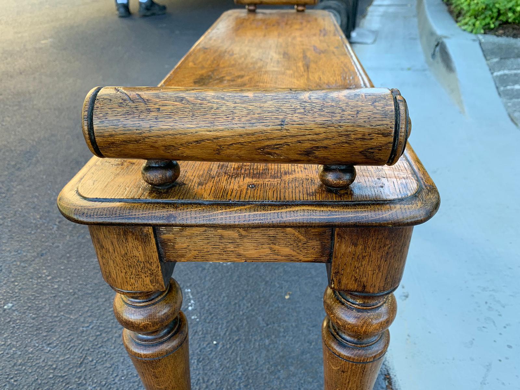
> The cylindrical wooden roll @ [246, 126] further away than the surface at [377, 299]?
no
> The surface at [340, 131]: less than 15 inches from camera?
no
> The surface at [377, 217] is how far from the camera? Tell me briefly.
22.8 inches or so.
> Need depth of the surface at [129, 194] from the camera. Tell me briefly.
24.1 inches from the camera.
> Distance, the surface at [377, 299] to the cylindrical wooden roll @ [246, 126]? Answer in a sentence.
It's about 11.1 inches.
